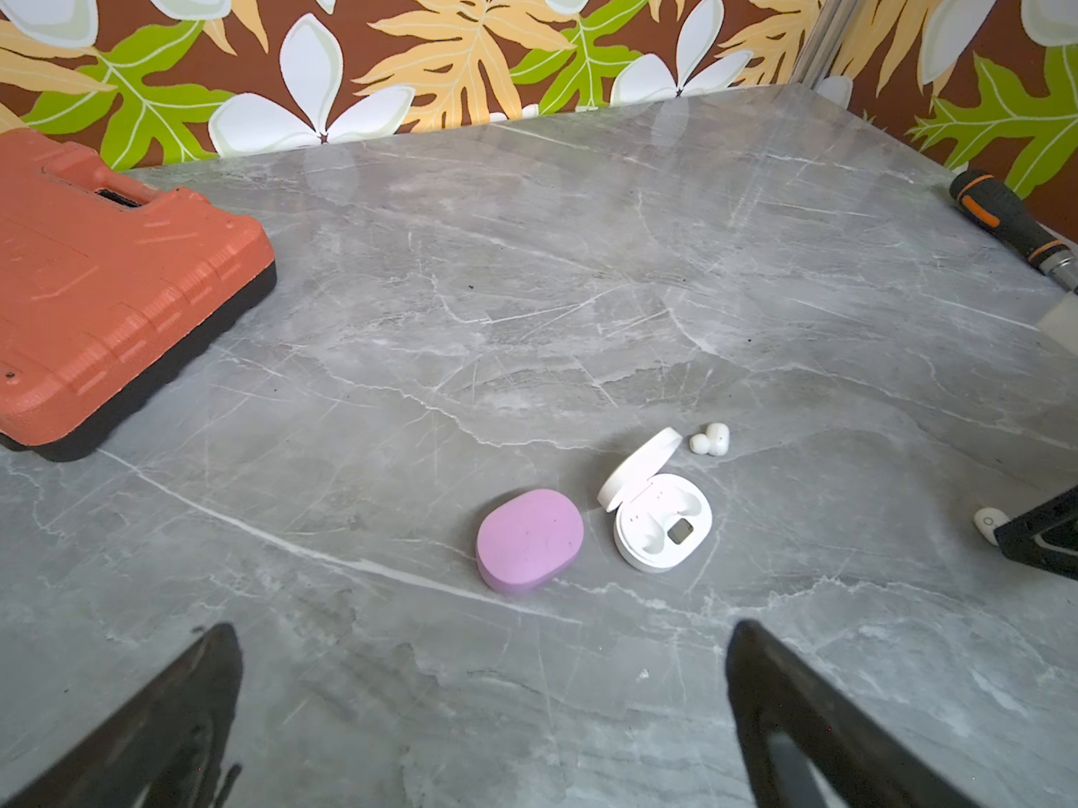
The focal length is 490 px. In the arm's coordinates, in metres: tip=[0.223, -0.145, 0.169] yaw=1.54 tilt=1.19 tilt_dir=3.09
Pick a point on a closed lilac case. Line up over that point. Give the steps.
Closed lilac case: at (530, 541)
Where the gripper would land: (454, 759)
Error right in the image: about 0.035 m
Error up in the image: about 0.082 m
Image right, in the arm's axes = (cos(yaw), sin(yaw)) = (cos(1.54), sin(1.54)) = (0.031, 1.000)
Image up, in the arm's axes = (-sin(yaw), cos(yaw)) = (-1.000, 0.031)
Move = error right * image right + error up * image up = 0.035 * (0.031, 1.000) + 0.082 * (-1.000, 0.031) = (-0.081, 0.038) m
Goal = tip + move = (0.223, -0.145) + (-0.081, 0.038) = (0.142, -0.107) m
Length of the move = sqrt((-0.081)^2 + 0.038^2) = 0.089 m
Already lined up (within 0.02 m)? 0.089 >= 0.02, so no
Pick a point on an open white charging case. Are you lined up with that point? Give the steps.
Open white charging case: at (662, 523)
Where the gripper would land: (454, 759)
Error right in the image: about 0.111 m
Error up in the image: about 0.096 m
Image right, in the arm's axes = (cos(yaw), sin(yaw)) = (cos(1.54), sin(1.54)) = (0.031, 1.000)
Image up, in the arm's axes = (-sin(yaw), cos(yaw)) = (-1.000, 0.031)
Move = error right * image right + error up * image up = 0.111 * (0.031, 1.000) + 0.096 * (-1.000, 0.031) = (-0.093, 0.114) m
Goal = tip + move = (0.223, -0.145) + (-0.093, 0.114) = (0.130, -0.031) m
Length of the move = sqrt((-0.093)^2 + 0.114^2) = 0.147 m
Lined up (within 0.02 m)? 0.147 >= 0.02, so no
